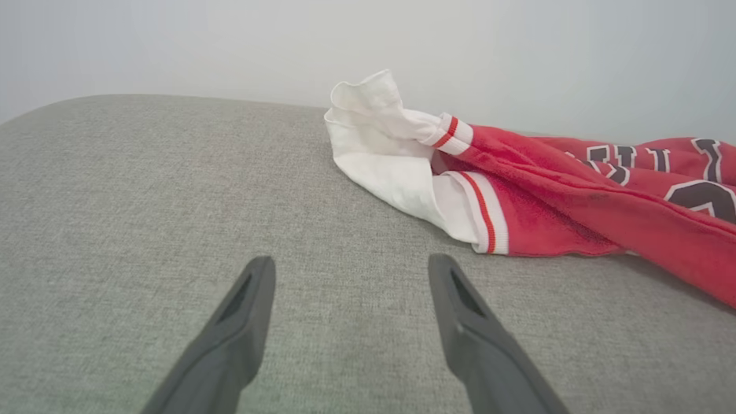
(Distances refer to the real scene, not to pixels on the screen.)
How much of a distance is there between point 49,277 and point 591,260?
0.263 m

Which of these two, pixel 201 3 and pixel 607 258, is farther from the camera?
pixel 201 3

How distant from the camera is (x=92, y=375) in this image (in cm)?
13.8

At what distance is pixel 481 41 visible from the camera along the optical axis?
459mm

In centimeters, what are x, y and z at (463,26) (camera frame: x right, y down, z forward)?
(11.1, -21.0, 45.0)

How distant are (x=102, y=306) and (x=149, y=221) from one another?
0.055 metres

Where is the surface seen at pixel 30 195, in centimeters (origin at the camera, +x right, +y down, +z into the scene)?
(-20.1, -0.7, 21.9)

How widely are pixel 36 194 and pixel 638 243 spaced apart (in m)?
0.332

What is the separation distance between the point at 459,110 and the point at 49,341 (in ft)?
1.550

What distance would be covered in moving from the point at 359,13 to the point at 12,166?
360 mm

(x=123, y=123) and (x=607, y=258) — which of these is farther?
(x=123, y=123)

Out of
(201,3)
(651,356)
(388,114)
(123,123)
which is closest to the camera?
(651,356)

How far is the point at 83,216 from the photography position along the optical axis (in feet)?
0.672

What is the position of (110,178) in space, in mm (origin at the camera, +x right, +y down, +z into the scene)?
(-162, -18, 236)

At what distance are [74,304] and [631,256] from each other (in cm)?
27.0

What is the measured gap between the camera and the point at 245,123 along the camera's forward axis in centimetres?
30.7

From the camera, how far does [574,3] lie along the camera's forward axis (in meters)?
0.434

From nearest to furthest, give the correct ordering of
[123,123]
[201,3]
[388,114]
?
[388,114], [123,123], [201,3]

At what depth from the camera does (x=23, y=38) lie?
0.470 m

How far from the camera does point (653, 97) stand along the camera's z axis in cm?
49.7

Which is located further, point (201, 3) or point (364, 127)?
point (201, 3)

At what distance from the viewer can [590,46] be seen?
46.1cm

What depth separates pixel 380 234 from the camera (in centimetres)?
20.4
